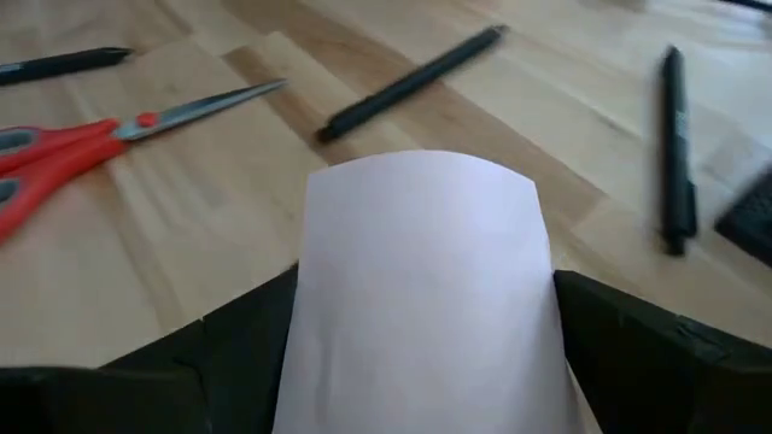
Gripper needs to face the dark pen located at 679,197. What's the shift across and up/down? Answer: right 4.5 inches, up 0.2 inches
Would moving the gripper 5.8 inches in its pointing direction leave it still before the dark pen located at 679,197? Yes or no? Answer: no
